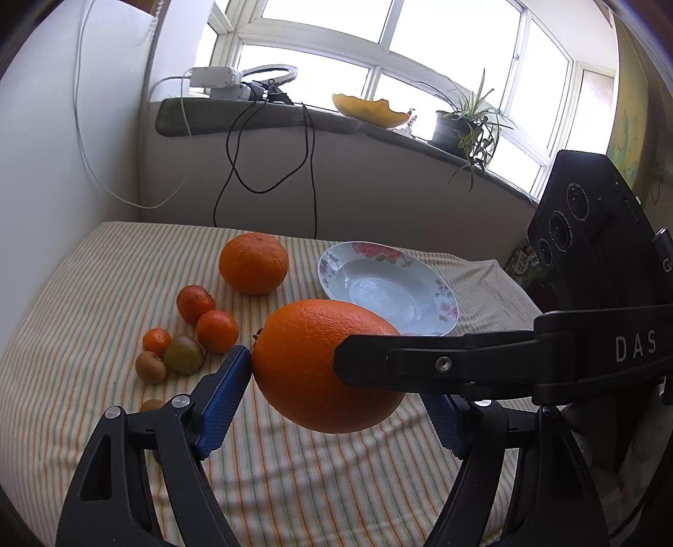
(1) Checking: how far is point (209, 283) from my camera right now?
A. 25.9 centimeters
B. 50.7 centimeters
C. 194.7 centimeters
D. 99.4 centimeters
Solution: A
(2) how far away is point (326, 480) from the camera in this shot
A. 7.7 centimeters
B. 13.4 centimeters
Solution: B
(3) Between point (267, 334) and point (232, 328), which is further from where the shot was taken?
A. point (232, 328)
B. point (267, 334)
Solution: A
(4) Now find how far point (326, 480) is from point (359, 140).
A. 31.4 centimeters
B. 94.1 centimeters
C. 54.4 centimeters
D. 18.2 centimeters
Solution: C
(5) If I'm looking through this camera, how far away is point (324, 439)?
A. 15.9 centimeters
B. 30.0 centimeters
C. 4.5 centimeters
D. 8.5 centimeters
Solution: A
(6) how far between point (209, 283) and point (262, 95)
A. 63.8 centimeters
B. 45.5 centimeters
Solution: B
